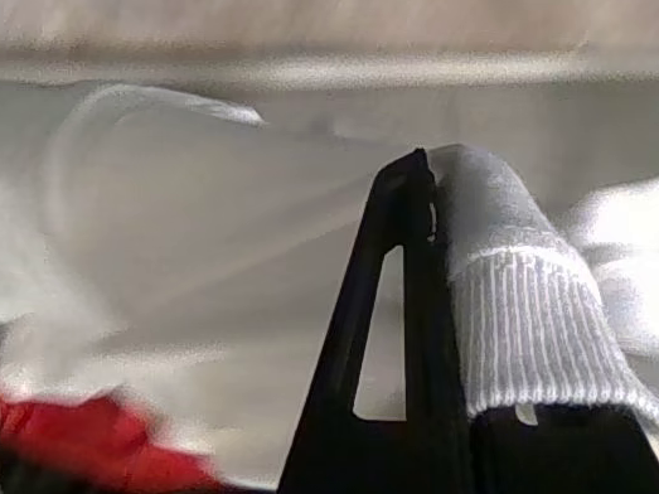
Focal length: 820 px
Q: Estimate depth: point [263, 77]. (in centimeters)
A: 66.9 cm
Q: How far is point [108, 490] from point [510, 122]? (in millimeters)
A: 833 mm
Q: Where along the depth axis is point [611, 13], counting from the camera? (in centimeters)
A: 78.7 cm
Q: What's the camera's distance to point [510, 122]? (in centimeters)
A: 115.6 cm
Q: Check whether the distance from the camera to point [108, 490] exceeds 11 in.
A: Yes
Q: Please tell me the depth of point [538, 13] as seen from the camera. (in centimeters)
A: 74.1 cm
